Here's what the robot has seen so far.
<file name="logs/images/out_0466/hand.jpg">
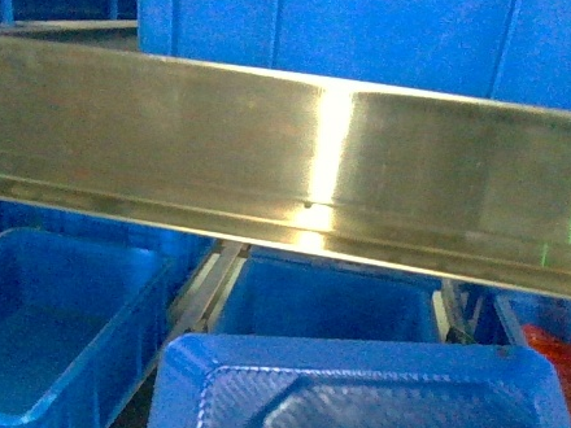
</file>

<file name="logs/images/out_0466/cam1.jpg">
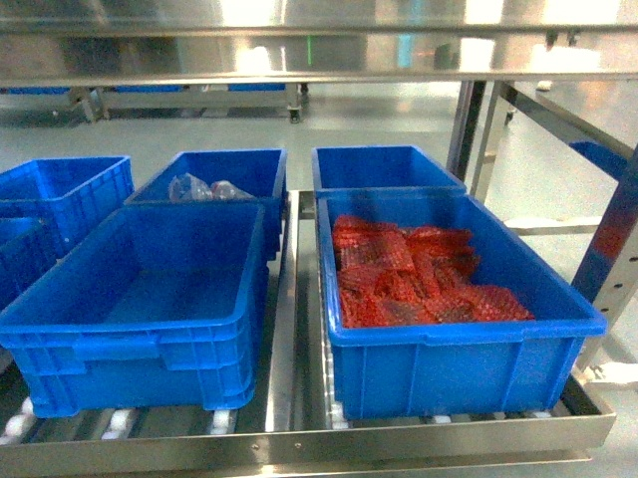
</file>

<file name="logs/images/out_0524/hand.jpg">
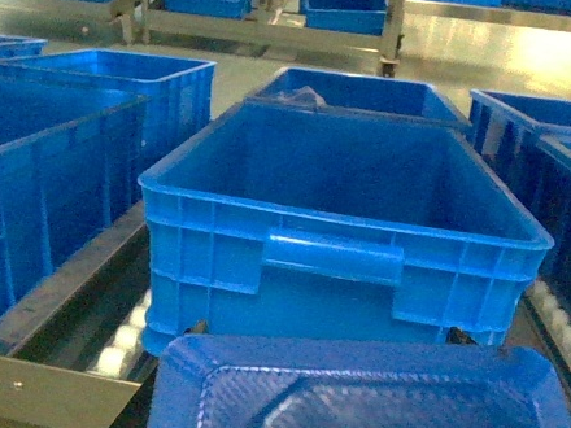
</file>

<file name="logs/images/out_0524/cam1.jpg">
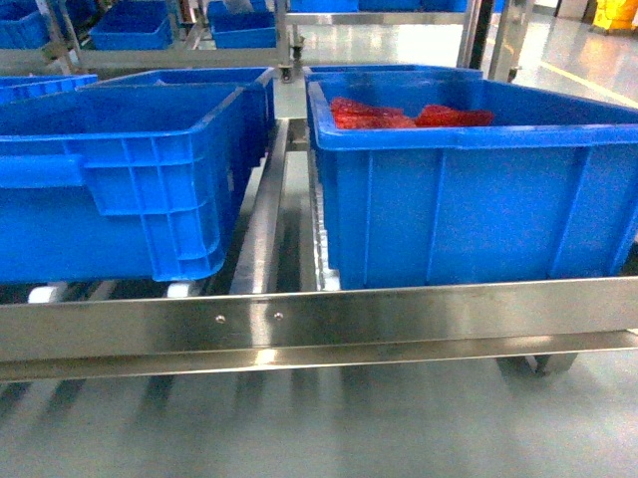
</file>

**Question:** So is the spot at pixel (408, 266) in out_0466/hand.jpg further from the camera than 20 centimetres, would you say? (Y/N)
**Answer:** Y.

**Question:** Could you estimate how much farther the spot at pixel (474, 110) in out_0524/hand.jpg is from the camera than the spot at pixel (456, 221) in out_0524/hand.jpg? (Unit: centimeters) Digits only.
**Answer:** 52.2

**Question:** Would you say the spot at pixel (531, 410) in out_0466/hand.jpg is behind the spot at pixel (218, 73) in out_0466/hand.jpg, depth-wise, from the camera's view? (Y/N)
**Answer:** N.

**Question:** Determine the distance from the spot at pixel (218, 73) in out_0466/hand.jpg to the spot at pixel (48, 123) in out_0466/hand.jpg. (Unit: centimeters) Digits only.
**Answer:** 10.7

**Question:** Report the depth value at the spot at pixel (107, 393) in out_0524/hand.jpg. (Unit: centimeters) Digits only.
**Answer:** 40.6

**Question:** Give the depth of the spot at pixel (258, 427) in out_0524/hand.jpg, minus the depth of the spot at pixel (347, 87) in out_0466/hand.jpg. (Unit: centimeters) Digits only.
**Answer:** -19.9

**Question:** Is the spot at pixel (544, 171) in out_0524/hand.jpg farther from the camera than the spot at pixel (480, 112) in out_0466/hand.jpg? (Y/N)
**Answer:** Y.

